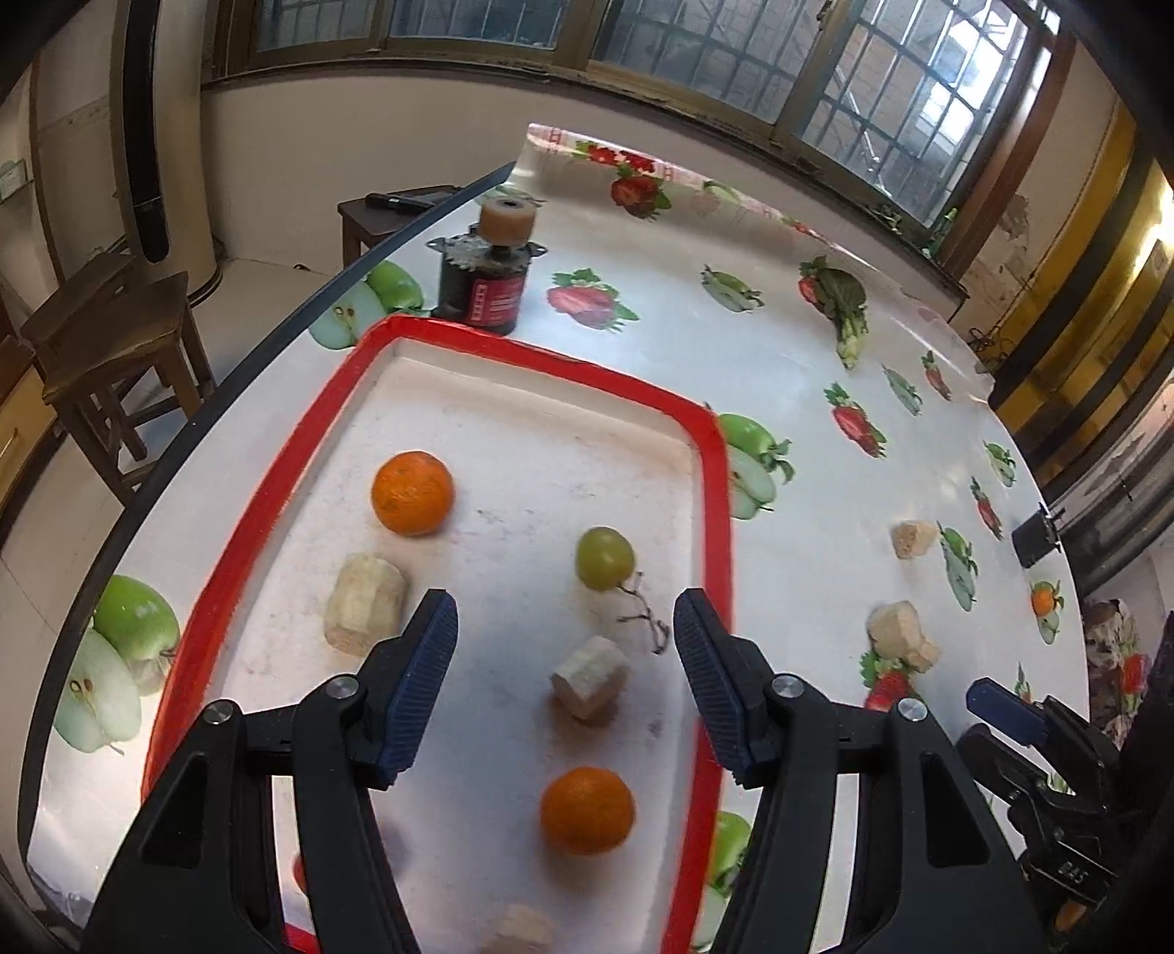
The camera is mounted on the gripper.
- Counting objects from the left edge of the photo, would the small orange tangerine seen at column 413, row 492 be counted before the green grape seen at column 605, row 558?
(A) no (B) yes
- B
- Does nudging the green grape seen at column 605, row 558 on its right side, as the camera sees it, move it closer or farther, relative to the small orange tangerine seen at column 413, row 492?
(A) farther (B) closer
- B
